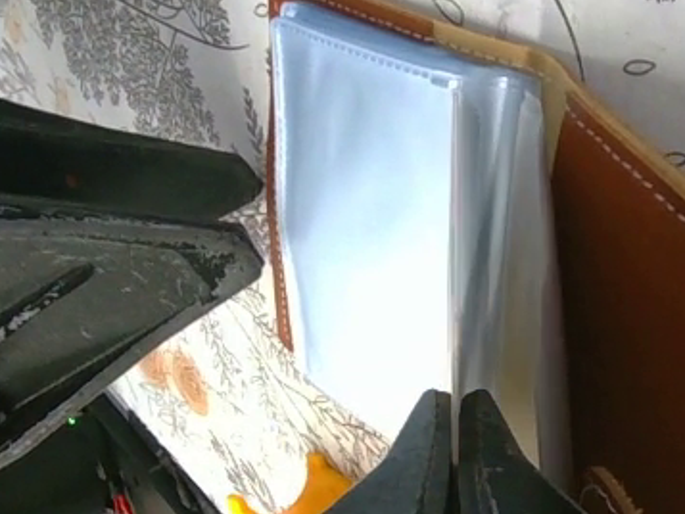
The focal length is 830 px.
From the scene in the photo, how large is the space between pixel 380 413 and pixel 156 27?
0.451ft

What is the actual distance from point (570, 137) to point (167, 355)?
24.3 cm

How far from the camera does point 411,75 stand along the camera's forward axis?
154mm

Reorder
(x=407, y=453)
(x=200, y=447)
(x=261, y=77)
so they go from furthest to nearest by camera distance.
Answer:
(x=200, y=447) > (x=261, y=77) > (x=407, y=453)

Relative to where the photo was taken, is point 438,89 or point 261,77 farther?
point 261,77

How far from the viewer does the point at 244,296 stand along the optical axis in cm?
27.0

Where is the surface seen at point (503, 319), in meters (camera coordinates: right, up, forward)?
(0.030, -0.011, 0.149)

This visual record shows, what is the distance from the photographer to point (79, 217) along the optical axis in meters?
0.18

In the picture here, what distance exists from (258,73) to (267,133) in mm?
15

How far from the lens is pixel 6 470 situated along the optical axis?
0.41 meters

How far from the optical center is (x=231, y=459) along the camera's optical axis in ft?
1.08

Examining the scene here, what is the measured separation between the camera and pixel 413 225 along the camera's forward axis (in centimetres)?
16.8

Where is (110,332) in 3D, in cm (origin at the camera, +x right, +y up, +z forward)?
(-5.2, -1.8, 20.0)

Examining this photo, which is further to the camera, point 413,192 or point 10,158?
point 10,158

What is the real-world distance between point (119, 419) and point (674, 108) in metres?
0.36

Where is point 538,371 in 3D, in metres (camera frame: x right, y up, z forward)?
(0.036, -0.021, 0.149)

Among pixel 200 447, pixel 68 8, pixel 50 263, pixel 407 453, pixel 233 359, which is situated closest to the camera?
pixel 407 453

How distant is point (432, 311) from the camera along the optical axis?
172mm

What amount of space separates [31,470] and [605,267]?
0.35 m

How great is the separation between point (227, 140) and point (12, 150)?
2.19 inches

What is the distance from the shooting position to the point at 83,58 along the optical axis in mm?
317

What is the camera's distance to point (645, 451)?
140 mm

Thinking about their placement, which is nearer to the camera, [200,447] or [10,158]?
[10,158]
